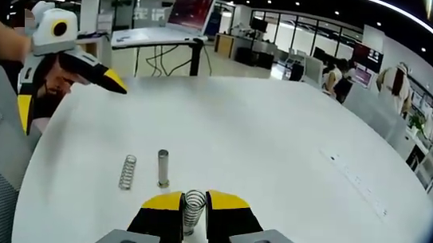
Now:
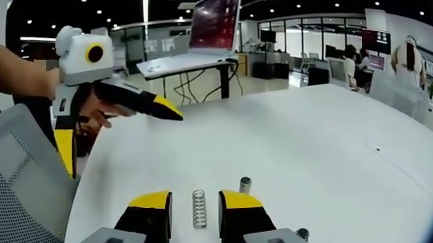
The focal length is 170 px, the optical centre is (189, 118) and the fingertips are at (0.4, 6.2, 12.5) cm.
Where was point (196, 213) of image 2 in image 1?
[123, 175]
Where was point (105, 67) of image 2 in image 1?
[68, 40]
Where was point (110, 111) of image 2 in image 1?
[72, 78]
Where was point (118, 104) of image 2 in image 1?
[77, 73]
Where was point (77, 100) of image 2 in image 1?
[42, 68]
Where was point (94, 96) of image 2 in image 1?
[58, 64]
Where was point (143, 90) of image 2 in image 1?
[98, 62]
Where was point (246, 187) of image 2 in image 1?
[164, 159]
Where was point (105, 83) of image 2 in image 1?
[67, 53]
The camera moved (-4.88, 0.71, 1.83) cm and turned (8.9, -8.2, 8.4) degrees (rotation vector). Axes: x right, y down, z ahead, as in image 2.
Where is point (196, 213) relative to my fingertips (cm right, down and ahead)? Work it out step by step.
Same point in image 1: (123, 175)
Lens distortion: too large to triangulate
Estimated depth: about 17.9 cm
Right of the camera: about 0.9 cm
Down from the camera: about 11.4 cm
Offset = (right, down, depth) - fingertips = (0.9, 11.4, 17.9) - (0.4, 6.2, 12.5) = (0.5, 5.2, 5.4) cm
Is that point where the fingertips would close? no
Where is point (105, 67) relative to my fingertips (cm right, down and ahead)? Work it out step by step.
Same point in image 1: (68, 40)
Lens distortion: too large to triangulate
Estimated depth: about 20.7 cm
Right of the camera: about -11.6 cm
Down from the camera: about -7.1 cm
Offset = (right, down, depth) - fingertips = (-11.6, -7.1, 20.7) - (0.4, 6.2, 12.5) = (-12.0, -13.3, 8.2) cm
Is that point where the fingertips would close? no
